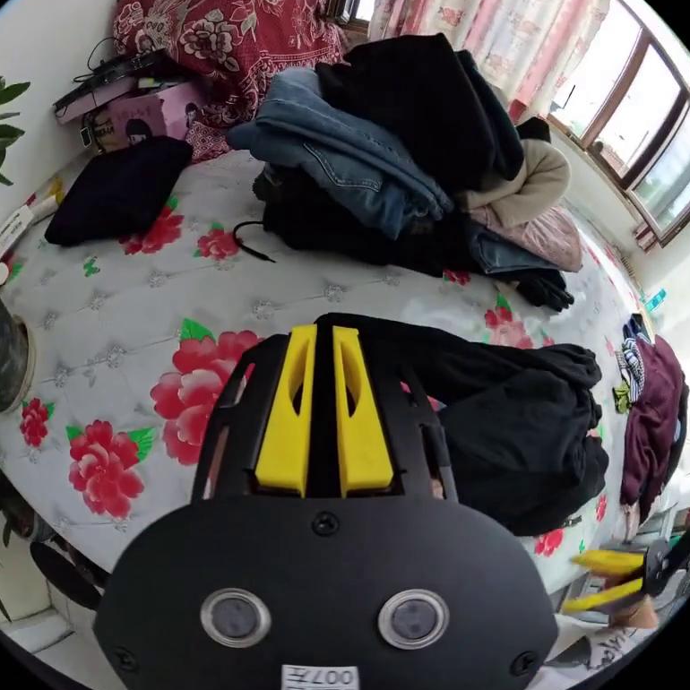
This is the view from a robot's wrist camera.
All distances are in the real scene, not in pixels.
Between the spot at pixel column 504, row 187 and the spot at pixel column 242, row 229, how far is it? roughly 559 millimeters
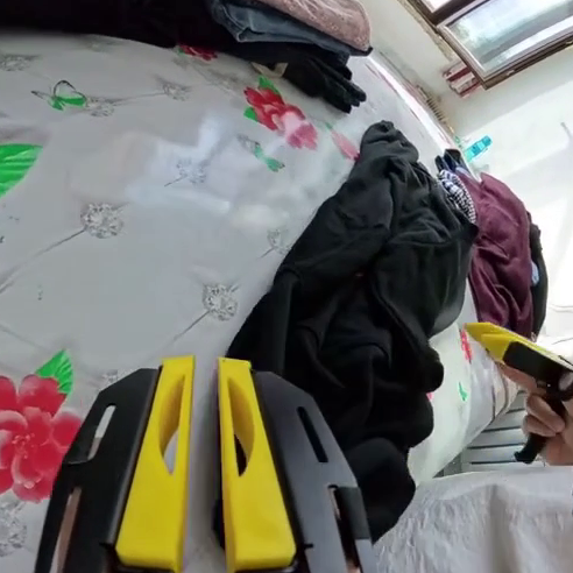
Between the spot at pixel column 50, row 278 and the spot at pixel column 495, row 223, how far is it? roughly 1340 millimeters
